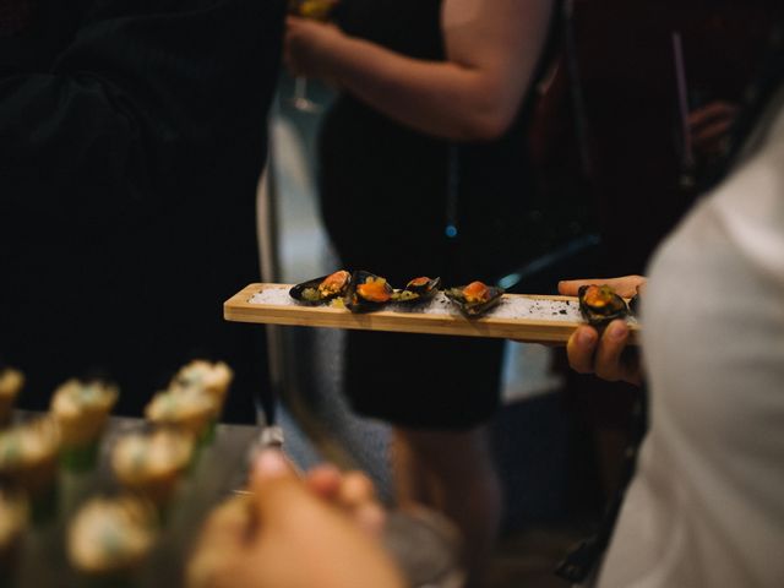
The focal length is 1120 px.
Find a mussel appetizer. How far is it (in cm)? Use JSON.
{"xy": [474, 298], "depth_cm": 104.0}
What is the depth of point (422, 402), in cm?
149.9
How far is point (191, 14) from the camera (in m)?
1.08
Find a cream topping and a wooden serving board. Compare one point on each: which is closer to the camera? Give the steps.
Cream topping: at (112, 533), depth ≈ 69.5 cm
Wooden serving board: at (425, 320), depth ≈ 103.9 cm
Depths: 69.5 < 103.9
Closer: cream topping
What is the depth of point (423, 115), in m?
1.33
